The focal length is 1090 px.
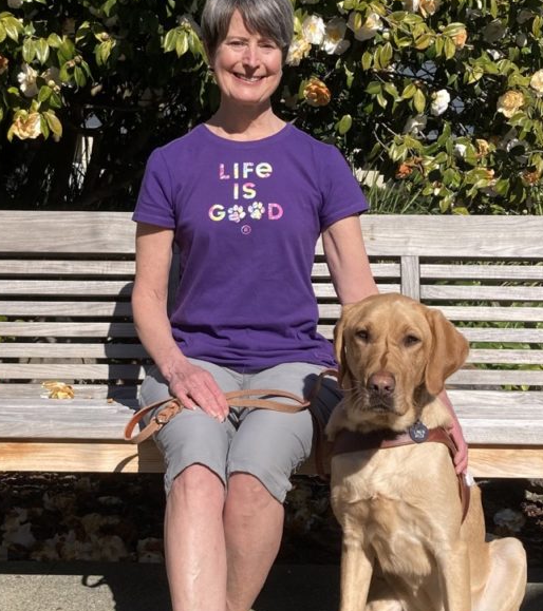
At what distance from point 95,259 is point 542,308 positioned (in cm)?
172

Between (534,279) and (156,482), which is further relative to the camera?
(156,482)

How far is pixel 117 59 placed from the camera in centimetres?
441

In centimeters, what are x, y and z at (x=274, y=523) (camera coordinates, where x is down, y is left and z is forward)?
(57, -1, 282)

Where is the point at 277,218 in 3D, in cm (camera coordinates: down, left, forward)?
(-26, -2, 325)

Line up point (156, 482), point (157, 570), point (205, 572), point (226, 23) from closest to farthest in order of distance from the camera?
point (205, 572), point (226, 23), point (157, 570), point (156, 482)

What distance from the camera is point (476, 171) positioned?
4.72m

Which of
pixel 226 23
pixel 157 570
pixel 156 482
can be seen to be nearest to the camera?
pixel 226 23

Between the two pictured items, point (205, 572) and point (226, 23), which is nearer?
point (205, 572)

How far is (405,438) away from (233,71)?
1208mm

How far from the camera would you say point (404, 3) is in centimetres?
446

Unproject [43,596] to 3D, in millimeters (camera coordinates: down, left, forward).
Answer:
(1010, 788, 3773)

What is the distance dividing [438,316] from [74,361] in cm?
197

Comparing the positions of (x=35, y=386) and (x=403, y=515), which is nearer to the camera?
(x=403, y=515)

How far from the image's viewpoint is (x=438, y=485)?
9.11ft

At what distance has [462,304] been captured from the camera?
14.7ft

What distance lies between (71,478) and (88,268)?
4.48 ft

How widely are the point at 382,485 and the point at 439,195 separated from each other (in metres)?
2.26

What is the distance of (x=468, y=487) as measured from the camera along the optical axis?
9.66 ft

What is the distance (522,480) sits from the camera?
4952 mm

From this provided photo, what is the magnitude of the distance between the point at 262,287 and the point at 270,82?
617 millimetres

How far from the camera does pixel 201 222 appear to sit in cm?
324

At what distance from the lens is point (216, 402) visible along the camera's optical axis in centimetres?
296
